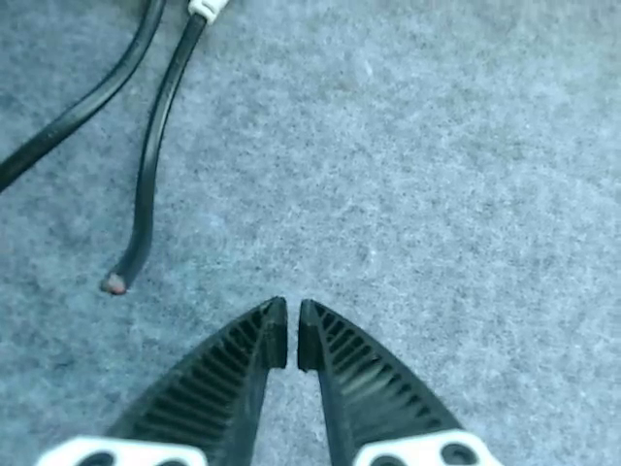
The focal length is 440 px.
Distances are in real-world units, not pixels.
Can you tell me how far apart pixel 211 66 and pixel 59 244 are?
0.260 ft

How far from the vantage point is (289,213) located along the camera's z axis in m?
0.150

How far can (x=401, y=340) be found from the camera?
0.145 metres

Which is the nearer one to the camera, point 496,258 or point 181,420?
point 181,420

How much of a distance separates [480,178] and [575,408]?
86 mm

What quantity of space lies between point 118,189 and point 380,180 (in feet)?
0.291

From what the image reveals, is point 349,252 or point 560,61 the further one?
point 560,61

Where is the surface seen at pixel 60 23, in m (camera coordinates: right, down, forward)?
(-0.092, -0.074, 0.153)

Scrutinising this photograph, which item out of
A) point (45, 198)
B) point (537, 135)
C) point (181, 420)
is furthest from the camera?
point (537, 135)

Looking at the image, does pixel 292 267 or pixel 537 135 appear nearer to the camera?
pixel 292 267

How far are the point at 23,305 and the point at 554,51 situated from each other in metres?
0.218

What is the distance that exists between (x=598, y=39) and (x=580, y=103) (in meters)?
0.036

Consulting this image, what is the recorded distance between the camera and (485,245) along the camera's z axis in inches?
6.22

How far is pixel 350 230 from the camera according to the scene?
15.2 cm

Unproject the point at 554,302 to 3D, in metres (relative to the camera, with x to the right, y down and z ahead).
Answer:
(0.083, 0.025, 0.157)

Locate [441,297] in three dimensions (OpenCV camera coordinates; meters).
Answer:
(0.041, 0.022, 0.151)

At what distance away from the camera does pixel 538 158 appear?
6.71 inches

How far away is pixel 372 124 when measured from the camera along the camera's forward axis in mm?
163

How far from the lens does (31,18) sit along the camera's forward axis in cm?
15.2

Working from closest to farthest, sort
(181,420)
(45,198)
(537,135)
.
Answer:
(181,420) < (45,198) < (537,135)

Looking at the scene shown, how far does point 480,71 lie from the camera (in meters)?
0.176

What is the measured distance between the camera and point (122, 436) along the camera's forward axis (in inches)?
3.05

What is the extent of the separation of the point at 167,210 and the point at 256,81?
0.057m
